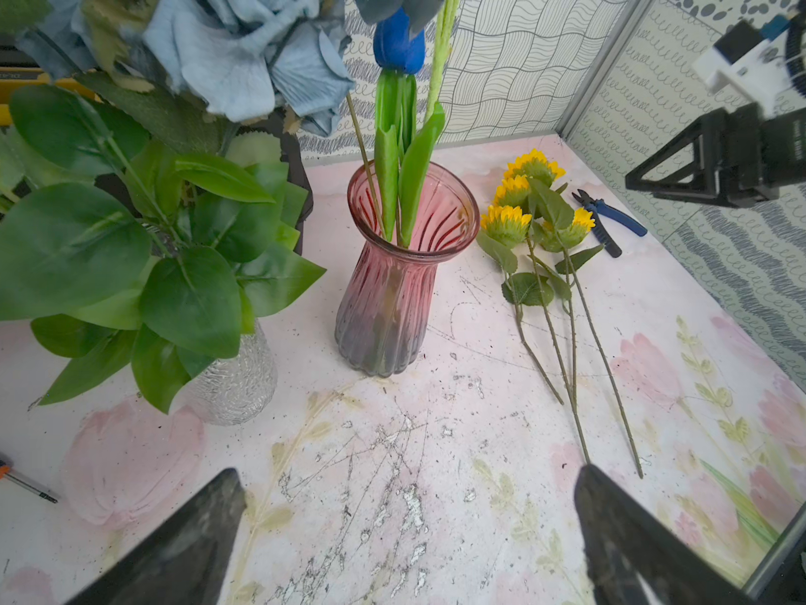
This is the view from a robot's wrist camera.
Left or right of the gripper: the pink vase at pixel [383, 309]? Reply in plain English. To reach the pink vase at pixel [383, 309], the hand has to go left.
Along the tool's pointing axis, how far past the tip is the pink vase at pixel [383, 309]? No need to be exact. Reply in plain English. In the gripper's forward direction, the gap from the tips to the pink vase at pixel [383, 309] measures 20 cm.
Estimate how much forward motion is left before the fingertips come level with the blue tulip at pixel [400, 53]. No need to be exact. Reply in plain English. The axial distance from the jaws to the blue tulip at pixel [400, 53] is 18 cm.
According to the camera on the gripper, do we move up or down to point at the blue tulip at pixel [400, 53]? Reply in plain English. In the camera picture, the vertical way to aim at the blue tulip at pixel [400, 53] is up.
